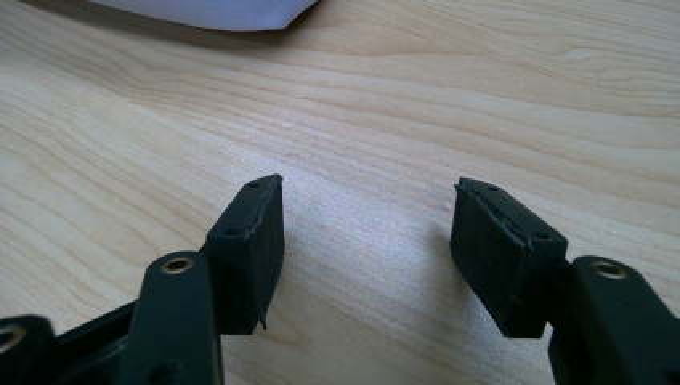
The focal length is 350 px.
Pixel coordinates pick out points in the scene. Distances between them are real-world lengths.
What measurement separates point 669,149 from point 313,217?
0.433 ft

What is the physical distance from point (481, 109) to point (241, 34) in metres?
0.109

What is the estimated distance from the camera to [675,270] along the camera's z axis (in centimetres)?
10.5

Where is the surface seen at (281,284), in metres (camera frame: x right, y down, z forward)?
(-0.017, 0.027, 0.103)

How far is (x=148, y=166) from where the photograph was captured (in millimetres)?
122

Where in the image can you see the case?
(217, 12)

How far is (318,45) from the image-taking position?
153mm

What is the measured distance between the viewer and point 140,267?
0.104 meters

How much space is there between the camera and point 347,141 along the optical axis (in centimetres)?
12.7

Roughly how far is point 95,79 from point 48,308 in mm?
93

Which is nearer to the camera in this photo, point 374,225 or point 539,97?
point 374,225

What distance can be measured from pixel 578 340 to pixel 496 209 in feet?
0.092

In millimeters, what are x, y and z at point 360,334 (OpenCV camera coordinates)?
(6, 39, 95)

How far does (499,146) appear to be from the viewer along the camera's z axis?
12.7cm

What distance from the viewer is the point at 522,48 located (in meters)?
0.154

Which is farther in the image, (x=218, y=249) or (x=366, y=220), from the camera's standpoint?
(x=366, y=220)

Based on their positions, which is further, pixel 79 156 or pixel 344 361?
pixel 79 156

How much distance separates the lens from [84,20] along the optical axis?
161 millimetres
